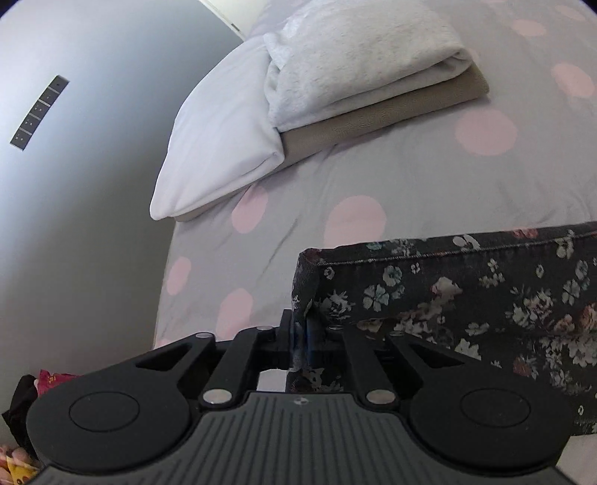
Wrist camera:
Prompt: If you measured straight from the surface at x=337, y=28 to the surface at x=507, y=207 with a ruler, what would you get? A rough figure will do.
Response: They're about 28 centimetres apart.

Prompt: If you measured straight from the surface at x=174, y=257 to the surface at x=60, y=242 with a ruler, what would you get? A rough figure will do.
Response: They're about 86 centimetres apart.

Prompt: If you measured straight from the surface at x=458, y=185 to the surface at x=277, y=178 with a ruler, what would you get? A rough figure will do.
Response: They're about 24 centimetres apart.

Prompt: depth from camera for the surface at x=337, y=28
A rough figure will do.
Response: About 25 centimetres from the camera.

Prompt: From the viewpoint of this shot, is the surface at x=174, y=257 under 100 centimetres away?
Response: Yes

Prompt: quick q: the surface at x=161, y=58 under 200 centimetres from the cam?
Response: Yes

